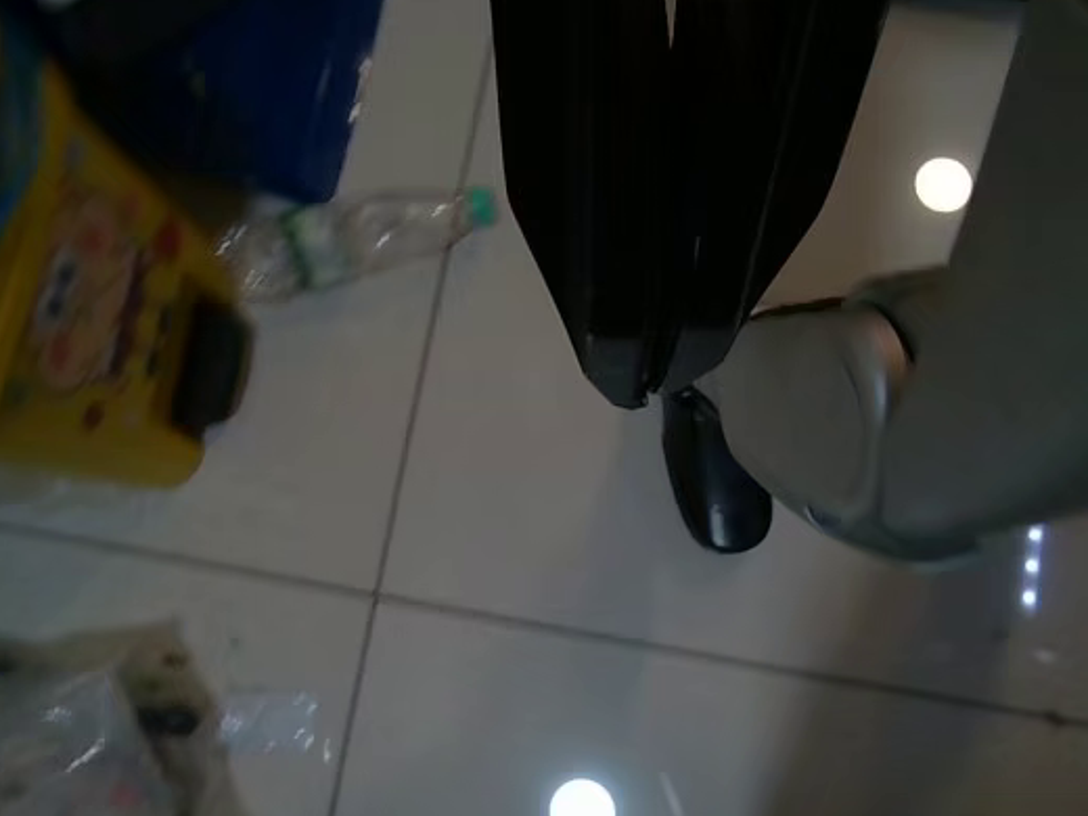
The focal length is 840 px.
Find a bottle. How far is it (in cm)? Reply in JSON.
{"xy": [306, 250], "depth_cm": 59.8}
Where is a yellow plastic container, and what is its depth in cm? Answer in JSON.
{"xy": [93, 356], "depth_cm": 47.2}
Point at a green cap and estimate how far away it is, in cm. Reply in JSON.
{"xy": [482, 208], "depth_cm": 63.3}
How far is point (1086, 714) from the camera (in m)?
0.61
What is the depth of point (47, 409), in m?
0.45
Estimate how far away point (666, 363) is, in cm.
9.0
